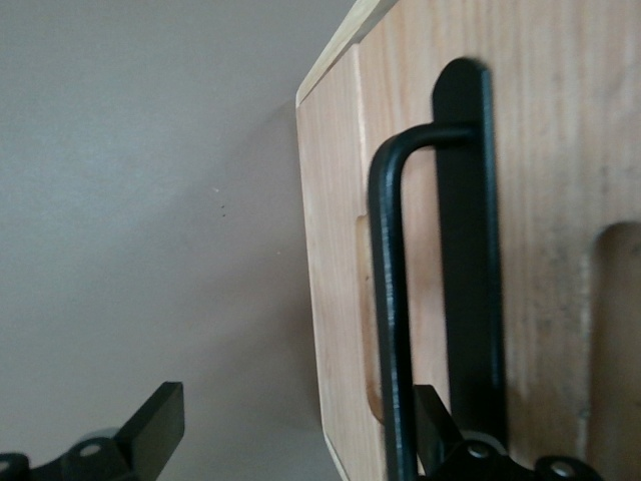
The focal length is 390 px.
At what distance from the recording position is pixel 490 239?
12.3 cm

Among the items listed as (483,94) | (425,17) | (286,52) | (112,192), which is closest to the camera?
(483,94)

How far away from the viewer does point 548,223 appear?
0.105 meters

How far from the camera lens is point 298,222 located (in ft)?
1.206

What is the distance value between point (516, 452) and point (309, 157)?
25.0 centimetres

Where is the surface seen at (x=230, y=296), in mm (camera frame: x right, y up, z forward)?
(-85, -46, 357)

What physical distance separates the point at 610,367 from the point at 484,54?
94 mm

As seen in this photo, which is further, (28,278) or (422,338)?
(28,278)

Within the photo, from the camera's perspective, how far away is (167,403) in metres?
0.134

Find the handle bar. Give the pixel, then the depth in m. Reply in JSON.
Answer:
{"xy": [389, 261], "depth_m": 0.118}

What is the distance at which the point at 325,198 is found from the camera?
29.1cm

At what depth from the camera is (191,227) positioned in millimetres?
341

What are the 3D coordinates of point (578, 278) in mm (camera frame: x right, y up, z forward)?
(65, -8, 99)

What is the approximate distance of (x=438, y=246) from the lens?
150 millimetres

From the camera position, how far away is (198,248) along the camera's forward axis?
0.345m

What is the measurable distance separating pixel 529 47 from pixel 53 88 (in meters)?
0.338

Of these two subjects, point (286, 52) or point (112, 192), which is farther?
point (286, 52)

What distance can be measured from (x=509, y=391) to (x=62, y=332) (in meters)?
0.340
